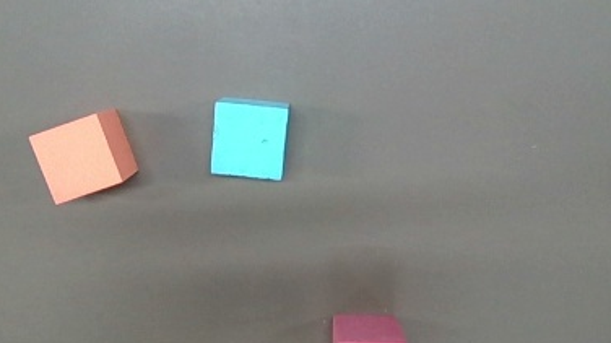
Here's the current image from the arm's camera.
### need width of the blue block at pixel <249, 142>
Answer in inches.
2.3 in.

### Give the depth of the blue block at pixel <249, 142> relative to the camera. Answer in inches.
20.1 in.

